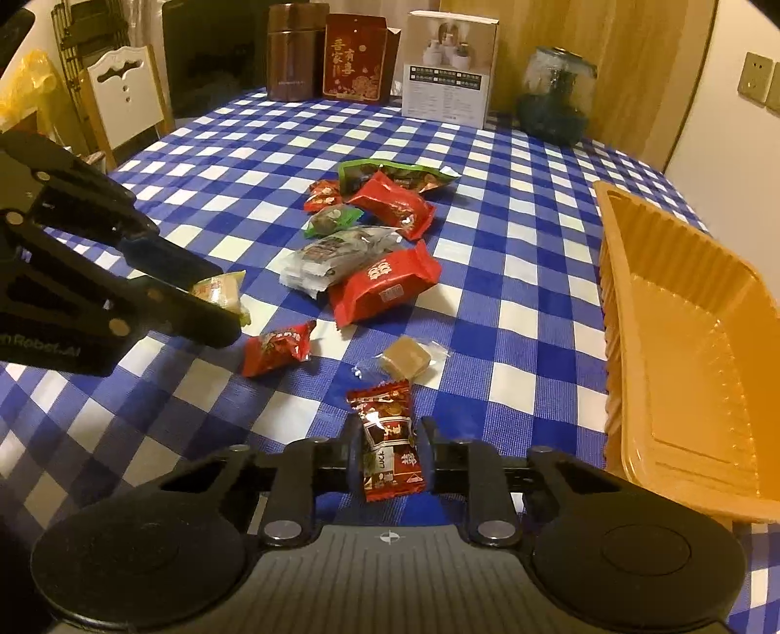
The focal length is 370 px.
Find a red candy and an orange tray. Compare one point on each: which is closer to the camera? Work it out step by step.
Red candy: pixel (399, 276), depth ≈ 20.1 cm
Orange tray: pixel (692, 324), depth ≈ 24.3 cm
Compare the depths: 20.1 < 24.3
Answer: red candy
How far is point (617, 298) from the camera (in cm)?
15.6
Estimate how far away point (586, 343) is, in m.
0.219
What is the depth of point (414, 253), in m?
0.215
